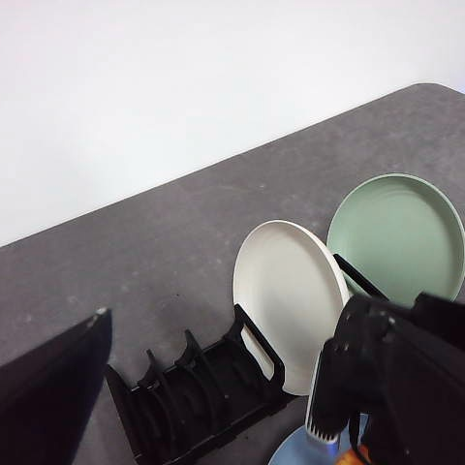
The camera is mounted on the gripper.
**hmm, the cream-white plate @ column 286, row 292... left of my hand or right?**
right

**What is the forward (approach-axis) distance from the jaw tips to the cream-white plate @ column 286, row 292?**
36.3 cm

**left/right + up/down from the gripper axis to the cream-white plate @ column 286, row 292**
right by 5.7 cm and down by 18.4 cm

